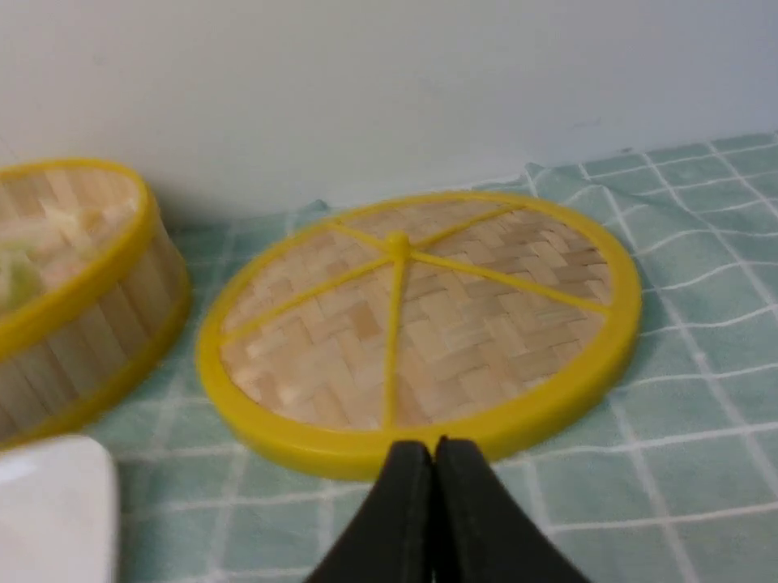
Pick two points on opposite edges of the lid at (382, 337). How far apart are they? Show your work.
Real size ≈ 24.2 cm
Endpoints: (201, 367), (638, 297)
Apparent size = √((638 − 201)² + (367 − 297)²) = 443 px
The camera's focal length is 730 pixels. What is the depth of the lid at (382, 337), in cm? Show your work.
Depth = focal length × real size ÷ apparent size = 730 × 24.2 ÷ 443 = 39.9 cm
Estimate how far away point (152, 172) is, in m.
0.576
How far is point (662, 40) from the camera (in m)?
0.518
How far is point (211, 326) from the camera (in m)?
0.444
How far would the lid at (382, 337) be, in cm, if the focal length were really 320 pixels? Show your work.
Depth = focal length × real size ÷ apparent size = 320 × 24.2 ÷ 443 = 17.5 cm
